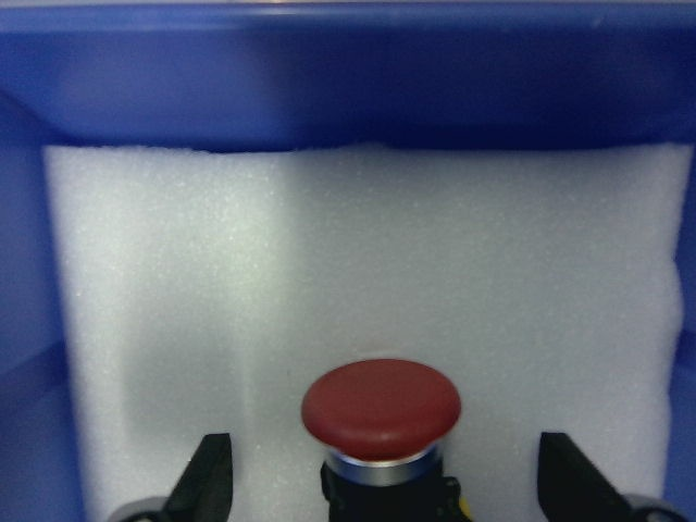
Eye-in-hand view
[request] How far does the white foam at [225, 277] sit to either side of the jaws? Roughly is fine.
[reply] Probably 5 centimetres to the left.
